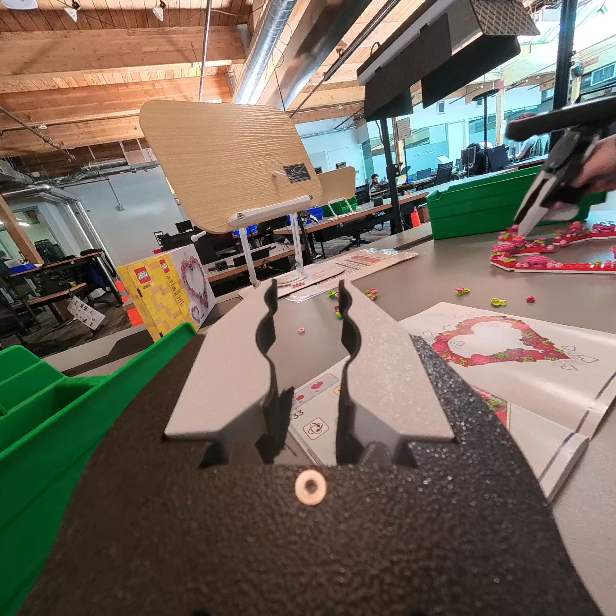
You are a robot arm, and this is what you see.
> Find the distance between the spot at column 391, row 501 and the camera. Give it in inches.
1.9
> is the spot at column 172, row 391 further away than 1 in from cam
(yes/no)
Yes.
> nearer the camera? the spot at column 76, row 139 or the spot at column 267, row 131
spot at column 267, row 131
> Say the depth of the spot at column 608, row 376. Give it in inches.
6.9
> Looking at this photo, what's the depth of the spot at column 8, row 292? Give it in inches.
141.1
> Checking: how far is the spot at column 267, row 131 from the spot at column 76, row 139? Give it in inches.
270.2
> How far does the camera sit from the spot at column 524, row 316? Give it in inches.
10.4
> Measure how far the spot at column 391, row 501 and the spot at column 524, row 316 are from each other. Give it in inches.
11.8
